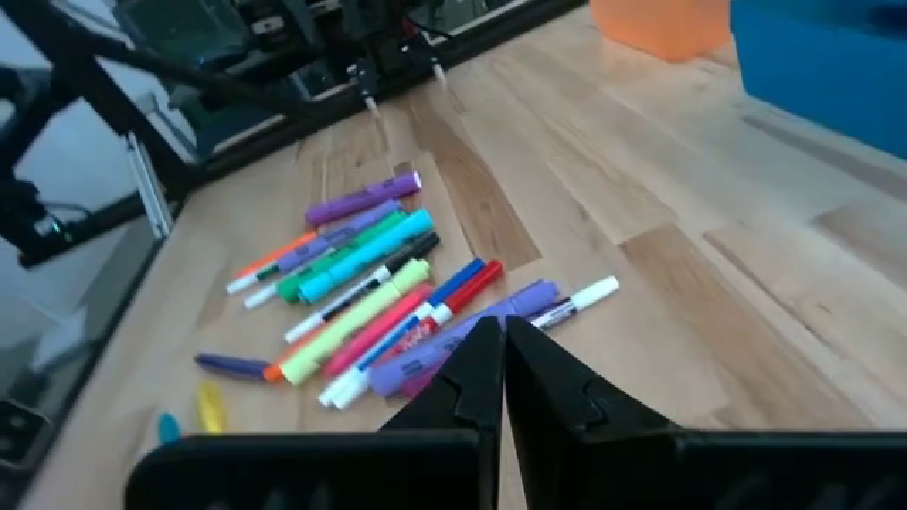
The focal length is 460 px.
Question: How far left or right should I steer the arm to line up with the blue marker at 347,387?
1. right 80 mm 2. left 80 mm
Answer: 2

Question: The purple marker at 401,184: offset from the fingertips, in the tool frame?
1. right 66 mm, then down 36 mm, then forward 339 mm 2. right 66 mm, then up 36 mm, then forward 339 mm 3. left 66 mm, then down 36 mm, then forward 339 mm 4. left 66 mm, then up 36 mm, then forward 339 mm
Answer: 3

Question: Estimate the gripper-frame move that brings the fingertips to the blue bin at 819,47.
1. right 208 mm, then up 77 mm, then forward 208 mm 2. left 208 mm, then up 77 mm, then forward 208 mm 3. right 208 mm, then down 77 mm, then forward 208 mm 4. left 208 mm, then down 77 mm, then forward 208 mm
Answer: 1

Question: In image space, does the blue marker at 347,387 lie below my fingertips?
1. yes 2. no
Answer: 1

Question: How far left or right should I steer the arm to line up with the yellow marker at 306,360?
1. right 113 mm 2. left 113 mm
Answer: 2

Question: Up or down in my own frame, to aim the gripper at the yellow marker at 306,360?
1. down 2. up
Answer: 1

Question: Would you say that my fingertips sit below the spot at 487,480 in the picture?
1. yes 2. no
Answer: 2

